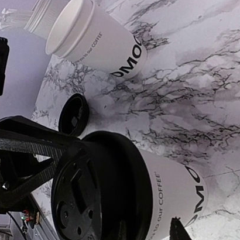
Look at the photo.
What distance along the pointing axis separates the jaws from the cup located at <177, 191>?
=> 3.0 cm
Would you say the cup located at <177, 191> is left or right of the gripper?
=> right
